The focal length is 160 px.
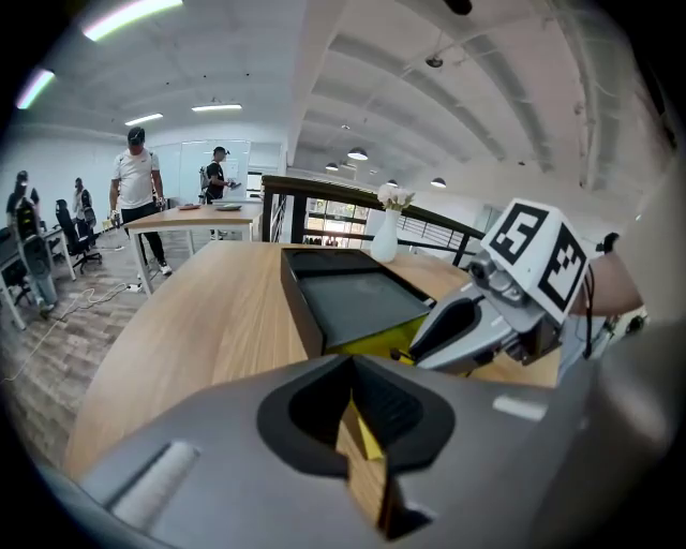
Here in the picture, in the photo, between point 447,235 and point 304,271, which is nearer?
point 304,271

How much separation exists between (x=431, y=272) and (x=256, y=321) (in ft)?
2.169

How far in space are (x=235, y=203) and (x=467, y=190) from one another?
22.808 feet

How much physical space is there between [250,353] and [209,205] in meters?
1.961

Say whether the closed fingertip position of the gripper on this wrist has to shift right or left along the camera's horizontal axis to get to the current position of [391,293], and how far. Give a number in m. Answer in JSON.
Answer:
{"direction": "right", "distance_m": 0.072}

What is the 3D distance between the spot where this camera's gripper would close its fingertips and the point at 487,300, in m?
0.132

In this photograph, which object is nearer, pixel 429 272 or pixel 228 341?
pixel 228 341

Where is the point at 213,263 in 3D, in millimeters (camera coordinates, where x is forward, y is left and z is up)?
(370, 363, 29)

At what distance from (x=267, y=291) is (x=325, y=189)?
0.577 m

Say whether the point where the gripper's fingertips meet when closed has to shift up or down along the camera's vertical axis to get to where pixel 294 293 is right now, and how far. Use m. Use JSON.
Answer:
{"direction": "up", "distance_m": 0.024}

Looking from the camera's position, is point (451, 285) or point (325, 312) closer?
point (325, 312)

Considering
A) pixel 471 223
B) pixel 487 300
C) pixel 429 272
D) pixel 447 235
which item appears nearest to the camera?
pixel 487 300

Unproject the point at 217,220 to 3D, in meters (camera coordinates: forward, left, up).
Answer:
(0.818, 0.800, 0.331)

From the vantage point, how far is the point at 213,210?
1082 mm

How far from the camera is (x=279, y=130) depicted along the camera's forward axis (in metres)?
3.489

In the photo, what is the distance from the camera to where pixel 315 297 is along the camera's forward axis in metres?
0.224

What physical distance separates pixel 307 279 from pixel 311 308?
99 mm

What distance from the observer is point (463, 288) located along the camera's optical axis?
0.162m

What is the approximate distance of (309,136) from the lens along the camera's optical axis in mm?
4672

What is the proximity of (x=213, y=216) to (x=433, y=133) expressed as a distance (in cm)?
586.5

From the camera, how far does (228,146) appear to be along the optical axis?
3.185 m

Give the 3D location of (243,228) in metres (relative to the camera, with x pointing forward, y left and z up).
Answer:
(0.903, 0.648, 0.284)

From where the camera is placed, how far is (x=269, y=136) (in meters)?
3.503

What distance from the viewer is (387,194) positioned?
1.728ft

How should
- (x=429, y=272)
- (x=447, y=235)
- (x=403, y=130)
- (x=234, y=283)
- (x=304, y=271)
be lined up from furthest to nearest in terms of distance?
1. (x=447, y=235)
2. (x=403, y=130)
3. (x=429, y=272)
4. (x=234, y=283)
5. (x=304, y=271)

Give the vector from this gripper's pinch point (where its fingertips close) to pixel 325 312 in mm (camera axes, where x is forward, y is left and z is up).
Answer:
(90, 35, 4)

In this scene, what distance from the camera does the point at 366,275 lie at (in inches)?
12.78
